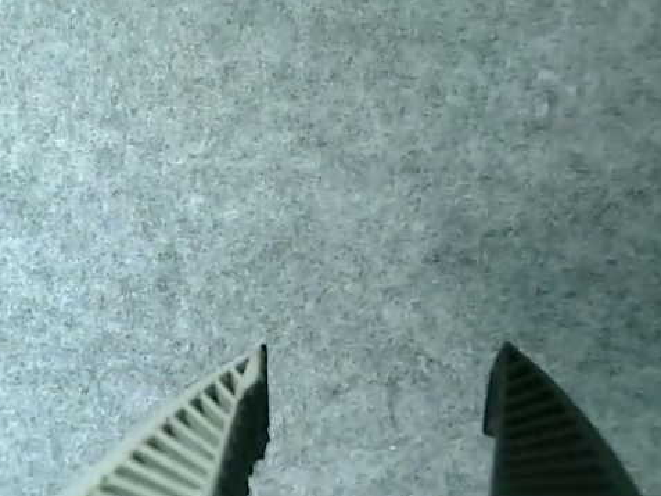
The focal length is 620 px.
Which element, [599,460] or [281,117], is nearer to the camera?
[599,460]

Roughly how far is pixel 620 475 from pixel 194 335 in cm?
18.8

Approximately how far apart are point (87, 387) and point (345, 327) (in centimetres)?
11.5

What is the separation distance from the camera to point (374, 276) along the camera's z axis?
0.236 m

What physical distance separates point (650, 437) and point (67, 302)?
232mm

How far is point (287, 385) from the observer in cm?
23.6

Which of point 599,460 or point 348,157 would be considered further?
point 348,157

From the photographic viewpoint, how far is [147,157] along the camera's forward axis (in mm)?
257

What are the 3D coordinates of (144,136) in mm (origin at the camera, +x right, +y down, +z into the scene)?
(-76, -45, 258)

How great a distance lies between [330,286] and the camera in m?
0.235

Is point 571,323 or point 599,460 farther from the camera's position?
point 571,323

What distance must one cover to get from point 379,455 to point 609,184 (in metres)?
0.126

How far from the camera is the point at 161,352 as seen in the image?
0.254m

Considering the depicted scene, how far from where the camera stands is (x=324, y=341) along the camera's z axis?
0.767 ft

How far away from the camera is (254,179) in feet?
0.803

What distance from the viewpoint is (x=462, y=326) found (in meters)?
0.226

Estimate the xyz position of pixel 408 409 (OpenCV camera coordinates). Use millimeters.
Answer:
(28, 59, 224)

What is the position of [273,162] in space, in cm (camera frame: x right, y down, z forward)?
(-2.2, -3.3, 24.4)

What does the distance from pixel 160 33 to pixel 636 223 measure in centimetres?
19.6

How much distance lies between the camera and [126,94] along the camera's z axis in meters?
0.261

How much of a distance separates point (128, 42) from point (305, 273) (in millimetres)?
122
